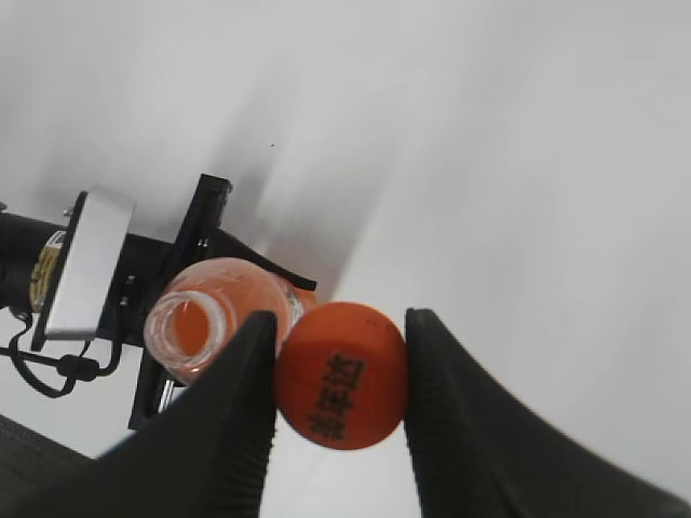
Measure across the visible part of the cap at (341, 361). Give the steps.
True size ≈ 3.0 cm
Opposite edges: (341, 302), (341, 450)
Apparent size = 450 - 302 = 148 px
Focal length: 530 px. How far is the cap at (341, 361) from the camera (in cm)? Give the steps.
Distance = focal length * true size / apparent size = 530 * 3.0 / 148 = 10.7 cm
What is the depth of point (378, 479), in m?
0.406
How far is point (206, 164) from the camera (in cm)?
43.8
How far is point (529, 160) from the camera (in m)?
0.419
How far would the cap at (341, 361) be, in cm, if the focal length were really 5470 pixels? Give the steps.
Distance = focal length * true size / apparent size = 5470 * 3.0 / 148 = 110.9 cm
